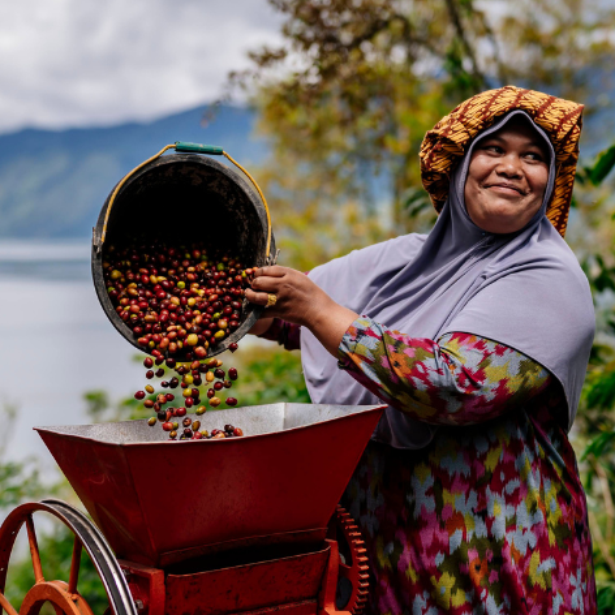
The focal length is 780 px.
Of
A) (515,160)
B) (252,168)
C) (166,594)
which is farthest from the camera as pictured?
(252,168)

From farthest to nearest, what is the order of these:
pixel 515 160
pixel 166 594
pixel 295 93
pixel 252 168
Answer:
pixel 252 168, pixel 295 93, pixel 515 160, pixel 166 594

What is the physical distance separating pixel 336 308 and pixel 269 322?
53 centimetres

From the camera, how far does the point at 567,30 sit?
9196mm

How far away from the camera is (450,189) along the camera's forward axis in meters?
1.84

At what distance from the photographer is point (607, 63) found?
958cm

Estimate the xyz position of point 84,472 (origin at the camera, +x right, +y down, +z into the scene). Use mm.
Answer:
(-420, 311, 1490)

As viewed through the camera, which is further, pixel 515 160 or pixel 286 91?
pixel 286 91

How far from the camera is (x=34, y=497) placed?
4770mm

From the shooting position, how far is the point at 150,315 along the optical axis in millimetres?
1687

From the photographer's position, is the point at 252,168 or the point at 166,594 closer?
the point at 166,594

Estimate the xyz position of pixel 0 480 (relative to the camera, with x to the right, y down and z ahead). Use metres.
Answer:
(-1.83, 1.03, 4.74)

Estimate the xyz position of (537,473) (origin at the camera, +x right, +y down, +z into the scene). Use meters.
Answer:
(0.51, 0.37, 1.71)

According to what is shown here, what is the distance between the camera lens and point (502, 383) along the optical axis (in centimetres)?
154

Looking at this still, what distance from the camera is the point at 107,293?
5.47ft

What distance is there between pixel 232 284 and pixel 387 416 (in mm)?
453

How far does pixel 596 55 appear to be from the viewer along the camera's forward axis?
9434 mm

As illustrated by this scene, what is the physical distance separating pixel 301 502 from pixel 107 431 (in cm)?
56

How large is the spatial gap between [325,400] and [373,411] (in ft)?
1.51

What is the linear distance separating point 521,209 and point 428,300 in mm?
304

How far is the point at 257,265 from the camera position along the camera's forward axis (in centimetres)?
179

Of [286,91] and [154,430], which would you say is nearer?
[154,430]

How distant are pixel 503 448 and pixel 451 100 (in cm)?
435
